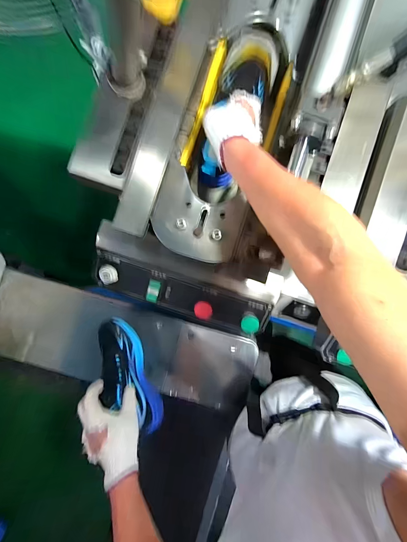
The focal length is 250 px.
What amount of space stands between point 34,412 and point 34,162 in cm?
146.5

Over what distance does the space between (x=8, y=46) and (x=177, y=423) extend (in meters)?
1.917

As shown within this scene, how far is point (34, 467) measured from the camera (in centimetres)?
82.5

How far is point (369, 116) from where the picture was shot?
0.472 m

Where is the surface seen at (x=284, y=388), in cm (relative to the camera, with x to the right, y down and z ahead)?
(17.9, 25.9, 55.1)

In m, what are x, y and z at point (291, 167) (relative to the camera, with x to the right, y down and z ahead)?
(0.139, -0.164, 0.395)

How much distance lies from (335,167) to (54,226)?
1.809m

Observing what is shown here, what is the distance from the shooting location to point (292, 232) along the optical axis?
0.939 ft

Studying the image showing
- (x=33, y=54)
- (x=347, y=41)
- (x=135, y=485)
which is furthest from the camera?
(x=33, y=54)

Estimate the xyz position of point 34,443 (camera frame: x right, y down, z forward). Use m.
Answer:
(-0.563, 0.573, 0.832)

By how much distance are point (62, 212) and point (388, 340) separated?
200.3 centimetres

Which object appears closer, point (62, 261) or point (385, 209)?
point (385, 209)

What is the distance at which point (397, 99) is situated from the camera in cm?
49.6

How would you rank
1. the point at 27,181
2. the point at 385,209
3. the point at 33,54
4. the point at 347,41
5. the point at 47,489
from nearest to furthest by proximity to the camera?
the point at 347,41
the point at 385,209
the point at 47,489
the point at 33,54
the point at 27,181

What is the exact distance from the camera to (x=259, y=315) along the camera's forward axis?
0.565m

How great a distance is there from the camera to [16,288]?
0.718 m

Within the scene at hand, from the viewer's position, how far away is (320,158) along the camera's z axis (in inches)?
18.87

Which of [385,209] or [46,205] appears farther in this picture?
[46,205]

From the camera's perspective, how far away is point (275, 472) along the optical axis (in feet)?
1.086

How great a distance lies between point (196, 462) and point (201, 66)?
96.6cm

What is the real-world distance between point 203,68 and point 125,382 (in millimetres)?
633

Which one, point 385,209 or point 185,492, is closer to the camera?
point 385,209

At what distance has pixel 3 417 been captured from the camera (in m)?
0.769
